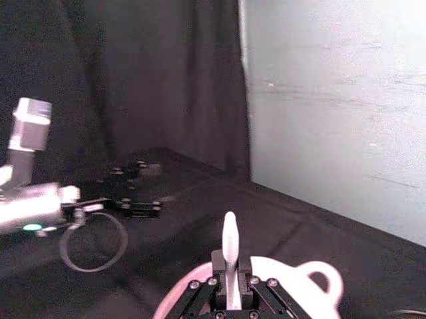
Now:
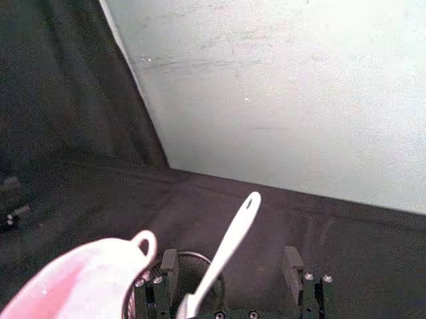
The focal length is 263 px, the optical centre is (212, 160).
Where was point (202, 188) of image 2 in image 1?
[338, 227]
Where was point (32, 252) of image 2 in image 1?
[151, 244]
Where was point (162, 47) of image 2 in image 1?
[289, 75]
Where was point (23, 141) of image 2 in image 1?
[135, 133]
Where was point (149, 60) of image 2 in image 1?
[270, 84]
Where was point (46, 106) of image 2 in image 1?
[163, 106]
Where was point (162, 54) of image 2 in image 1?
[287, 81]
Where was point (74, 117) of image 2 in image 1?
[182, 122]
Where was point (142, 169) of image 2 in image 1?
[258, 189]
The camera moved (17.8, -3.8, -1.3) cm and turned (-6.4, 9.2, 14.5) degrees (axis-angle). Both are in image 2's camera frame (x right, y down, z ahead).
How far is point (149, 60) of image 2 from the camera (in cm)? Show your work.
Same point in image 1: (270, 84)
Lens distortion: small
With the camera's turn undone = (270, 84) rotated by (6.4, -9.2, -14.5) degrees = (204, 46)
Parallax in x = 204 - 149 = 55 px
Pixels from centre = 204 - 212 = -8 px
Depth = (focal length * move right - pixels from centre * move ahead) / parallax = (263 * 17.8 - (-8) * (-1.3)) / 55 = (4681.4 - 10.4) / 55 = 4671 / 55 = 84.9 cm
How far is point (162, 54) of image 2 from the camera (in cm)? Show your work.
Same point in image 1: (287, 81)
Lens distortion: small
With the camera's turn undone = (287, 81) rotated by (6.4, -9.2, -14.5) degrees = (220, 39)
Parallax in x = 220 - 162 = 58 px
Pixels from centre = 220 - 212 = 8 px
Depth = (focal length * move right - pixels from centre * move ahead) / parallax = (263 * 17.8 - 8 * (-1.3)) / 58 = (4681.4 - (-10.4)) / 58 = 4691.8 / 58 = 80.9 cm
